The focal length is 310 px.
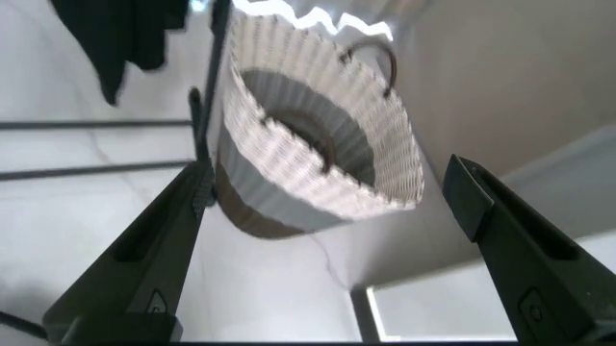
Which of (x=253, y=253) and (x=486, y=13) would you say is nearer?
(x=253, y=253)

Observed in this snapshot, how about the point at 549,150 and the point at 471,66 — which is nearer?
the point at 549,150

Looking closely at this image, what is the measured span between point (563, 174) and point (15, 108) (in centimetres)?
165.4

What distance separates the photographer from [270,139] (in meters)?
0.563

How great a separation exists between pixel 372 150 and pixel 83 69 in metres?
0.894

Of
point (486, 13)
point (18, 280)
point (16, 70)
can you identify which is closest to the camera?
point (18, 280)

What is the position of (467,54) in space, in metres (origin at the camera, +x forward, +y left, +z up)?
(1.187, -0.628, 0.451)

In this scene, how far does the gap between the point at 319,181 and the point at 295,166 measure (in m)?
0.051

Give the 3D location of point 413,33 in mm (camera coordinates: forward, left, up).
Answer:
(1381, -487, 618)

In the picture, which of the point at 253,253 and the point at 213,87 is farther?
the point at 253,253

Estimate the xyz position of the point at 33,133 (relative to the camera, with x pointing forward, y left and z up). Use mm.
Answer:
(806, 710, 99)

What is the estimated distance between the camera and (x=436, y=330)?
71.8 centimetres

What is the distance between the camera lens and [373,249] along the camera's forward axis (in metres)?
1.066

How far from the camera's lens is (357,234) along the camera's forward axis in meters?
1.058

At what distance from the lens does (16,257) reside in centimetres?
69.2

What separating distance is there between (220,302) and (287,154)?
48.7 cm

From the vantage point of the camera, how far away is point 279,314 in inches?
33.82

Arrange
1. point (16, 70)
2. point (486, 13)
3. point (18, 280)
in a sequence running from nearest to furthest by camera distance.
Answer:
point (18, 280) < point (16, 70) < point (486, 13)

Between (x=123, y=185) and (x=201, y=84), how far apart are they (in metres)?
0.437

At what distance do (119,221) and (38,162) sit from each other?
25.1cm

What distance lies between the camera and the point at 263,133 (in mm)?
563

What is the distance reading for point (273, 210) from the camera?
74.1 centimetres

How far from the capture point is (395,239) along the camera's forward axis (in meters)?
1.119
